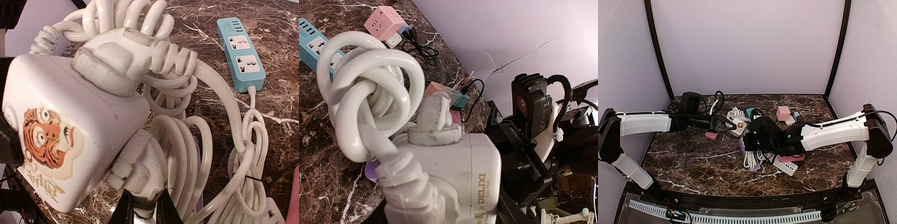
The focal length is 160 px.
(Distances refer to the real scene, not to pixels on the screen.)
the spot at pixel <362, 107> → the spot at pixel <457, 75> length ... 21.6 inches
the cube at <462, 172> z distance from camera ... 2.7 inches
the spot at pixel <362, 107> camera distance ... 2.7 inches
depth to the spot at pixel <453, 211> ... 2.6 inches
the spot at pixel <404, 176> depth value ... 2.0 inches
